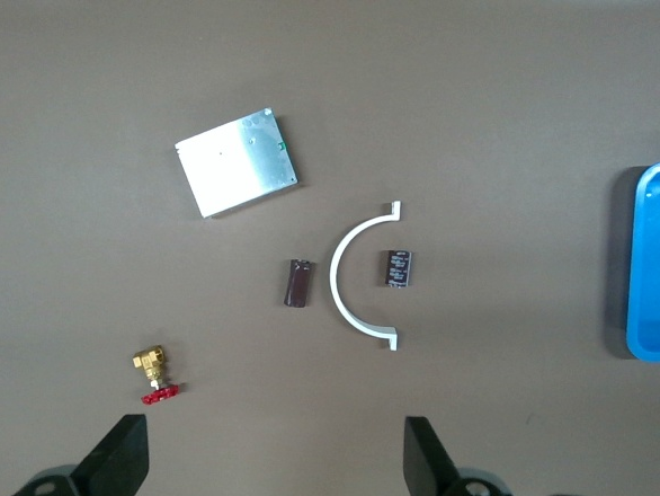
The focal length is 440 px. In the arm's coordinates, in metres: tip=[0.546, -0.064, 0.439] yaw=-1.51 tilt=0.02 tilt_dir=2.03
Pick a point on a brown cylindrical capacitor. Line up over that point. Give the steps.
Brown cylindrical capacitor: pixel (301, 269)
Where the gripper would land: (302, 291)
Gap right in the picture: about 0.000 m
Gap up in the picture: about 0.029 m
Picture right, in the arm's axes = (cos(yaw), sin(yaw)) = (cos(-1.51), sin(-1.51)) = (0.061, -0.998)
Picture up, in the arm's axes = (-sin(yaw), cos(yaw)) = (0.998, 0.061)
Move = gap right * picture right + gap up * picture up = 0.000 * (0.061, -0.998) + 0.029 * (0.998, 0.061) = (0.029, 0.002) m
New position = tip + move = (0.546, -0.064) + (0.029, 0.002) = (0.575, -0.062) m
Distance to move = sqrt(0.029^2 + 0.002^2) = 0.029 m
Already lined up (within 0.02 m)? 0.029 >= 0.02, so no
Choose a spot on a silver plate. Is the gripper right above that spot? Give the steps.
Silver plate: pixel (235, 162)
Where the gripper would land: (302, 291)
Gap right in the picture: about -0.079 m
Gap up in the picture: about 0.168 m
Picture right, in the arm's axes = (cos(yaw), sin(yaw)) = (cos(-1.51), sin(-1.51)) = (0.061, -0.998)
Picture up, in the arm's axes = (-sin(yaw), cos(yaw)) = (0.998, 0.061)
Move = gap right * picture right + gap up * picture up = -0.079 * (0.061, -0.998) + 0.168 * (0.998, 0.061) = (0.163, 0.089) m
New position = tip + move = (0.546, -0.064) + (0.163, 0.089) = (0.709, 0.025) m
Distance to move = sqrt(0.163^2 + 0.089^2) = 0.186 m
Lined up (within 0.02 m)? 0.186 >= 0.02, so no
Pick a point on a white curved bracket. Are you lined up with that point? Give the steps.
White curved bracket: pixel (388, 333)
Where the gripper would land: (302, 291)
Gap right in the picture: about 0.116 m
Gap up in the picture: about -0.059 m
Picture right, in the arm's axes = (cos(yaw), sin(yaw)) = (cos(-1.51), sin(-1.51)) = (0.061, -0.998)
Picture up, in the arm's axes = (-sin(yaw), cos(yaw)) = (0.998, 0.061)
Move = gap right * picture right + gap up * picture up = 0.116 * (0.061, -0.998) + (-0.059) * (0.998, 0.061) = (-0.052, -0.119) m
New position = tip + move = (0.546, -0.064) + (-0.052, -0.119) = (0.494, -0.183) m
Distance to move = sqrt((-0.052)^2 + (-0.119)^2) = 0.130 m
Lined up (within 0.02 m)? 0.130 >= 0.02, so no
